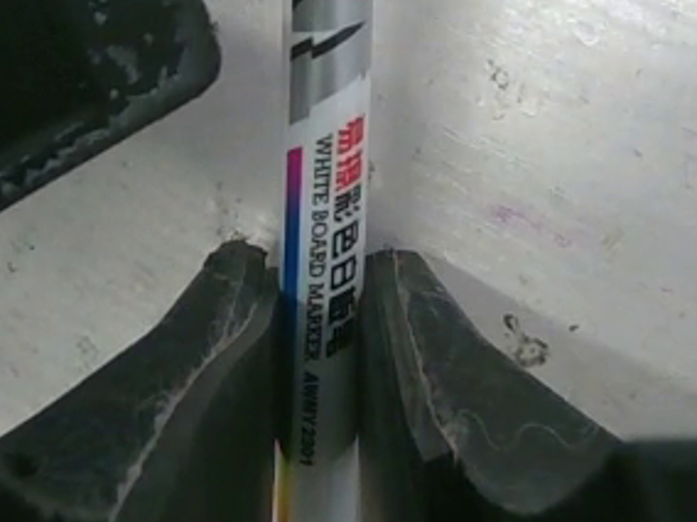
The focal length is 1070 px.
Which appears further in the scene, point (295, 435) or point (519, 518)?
point (295, 435)

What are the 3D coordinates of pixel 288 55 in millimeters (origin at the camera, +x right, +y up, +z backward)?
(-7, 23, -118)

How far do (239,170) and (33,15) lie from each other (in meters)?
0.075

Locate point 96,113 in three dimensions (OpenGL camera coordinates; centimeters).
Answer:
(-2.1, 1.3, -8.9)

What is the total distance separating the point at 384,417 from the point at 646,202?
5.9 centimetres

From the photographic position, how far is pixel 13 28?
83 mm

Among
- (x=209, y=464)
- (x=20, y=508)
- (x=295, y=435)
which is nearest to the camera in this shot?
(x=20, y=508)

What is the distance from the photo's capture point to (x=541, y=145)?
14.5cm

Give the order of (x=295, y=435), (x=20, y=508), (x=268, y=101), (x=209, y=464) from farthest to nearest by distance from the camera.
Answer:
1. (x=268, y=101)
2. (x=295, y=435)
3. (x=209, y=464)
4. (x=20, y=508)

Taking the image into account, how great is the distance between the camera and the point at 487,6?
0.471ft

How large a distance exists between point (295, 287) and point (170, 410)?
4.3cm

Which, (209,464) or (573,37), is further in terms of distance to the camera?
(573,37)

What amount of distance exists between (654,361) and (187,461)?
87 millimetres

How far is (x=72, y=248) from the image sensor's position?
0.168 metres

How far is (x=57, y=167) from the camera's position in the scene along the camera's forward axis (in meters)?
0.089

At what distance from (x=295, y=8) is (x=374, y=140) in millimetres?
40

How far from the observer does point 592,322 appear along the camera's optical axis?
0.482ft

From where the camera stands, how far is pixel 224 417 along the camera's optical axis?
89mm

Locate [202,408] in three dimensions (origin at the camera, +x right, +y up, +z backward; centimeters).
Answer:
(-1.2, -1.2, -8.7)

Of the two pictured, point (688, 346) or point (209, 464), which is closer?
point (209, 464)

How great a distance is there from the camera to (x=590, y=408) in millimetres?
149

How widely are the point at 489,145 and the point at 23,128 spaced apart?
0.250 ft

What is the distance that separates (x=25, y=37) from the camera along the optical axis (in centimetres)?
8.4
